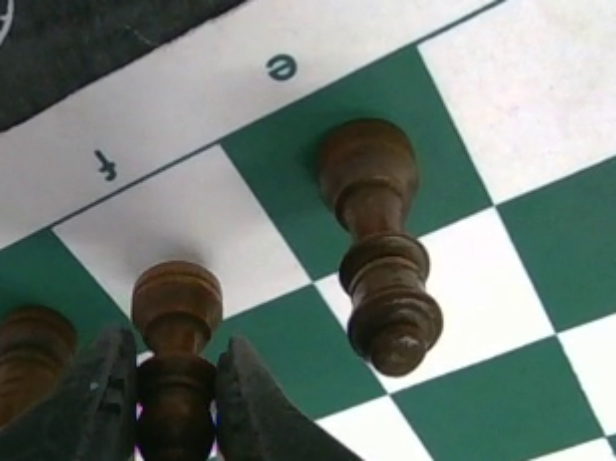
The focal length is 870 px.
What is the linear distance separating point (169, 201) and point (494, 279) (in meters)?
0.065

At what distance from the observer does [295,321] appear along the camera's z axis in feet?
0.584

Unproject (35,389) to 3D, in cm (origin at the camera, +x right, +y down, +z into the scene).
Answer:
(-5.2, 3.0, 15.8)

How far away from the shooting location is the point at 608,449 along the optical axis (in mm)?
207

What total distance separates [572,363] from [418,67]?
0.260 ft

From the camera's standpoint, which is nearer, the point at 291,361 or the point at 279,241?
the point at 279,241

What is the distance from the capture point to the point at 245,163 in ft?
0.505

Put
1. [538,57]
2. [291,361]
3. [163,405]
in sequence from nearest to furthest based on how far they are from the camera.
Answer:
1. [163,405]
2. [538,57]
3. [291,361]

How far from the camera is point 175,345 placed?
145 millimetres

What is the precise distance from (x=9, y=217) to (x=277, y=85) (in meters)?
0.057

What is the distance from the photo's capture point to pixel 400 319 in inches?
4.64

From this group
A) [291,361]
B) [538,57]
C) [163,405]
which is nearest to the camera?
[163,405]

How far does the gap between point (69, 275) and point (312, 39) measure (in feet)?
0.220

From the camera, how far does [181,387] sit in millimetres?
128

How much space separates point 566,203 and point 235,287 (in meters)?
0.063

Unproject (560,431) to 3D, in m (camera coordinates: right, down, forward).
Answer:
(0.056, 0.045, 0.202)

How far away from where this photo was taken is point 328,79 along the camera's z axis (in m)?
0.146

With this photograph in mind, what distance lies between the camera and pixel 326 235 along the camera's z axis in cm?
16.5

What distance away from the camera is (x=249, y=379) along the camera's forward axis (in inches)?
4.58

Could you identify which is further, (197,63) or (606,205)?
(606,205)

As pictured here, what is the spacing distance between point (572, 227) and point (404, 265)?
0.183ft

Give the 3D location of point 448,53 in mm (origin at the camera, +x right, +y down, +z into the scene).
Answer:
(22, -28, 144)
